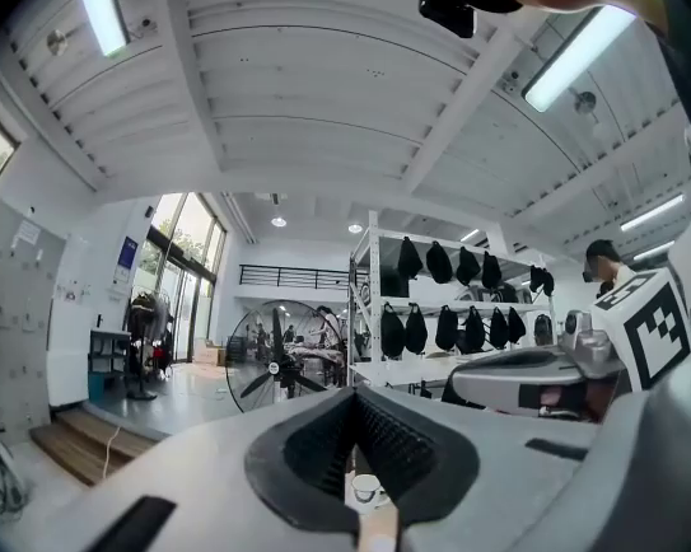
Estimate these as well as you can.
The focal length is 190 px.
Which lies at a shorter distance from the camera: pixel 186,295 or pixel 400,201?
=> pixel 400,201
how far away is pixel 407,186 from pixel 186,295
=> approx. 543 centimeters
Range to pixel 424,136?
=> approx. 147 centimeters
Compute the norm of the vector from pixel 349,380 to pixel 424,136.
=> approx. 220 centimeters
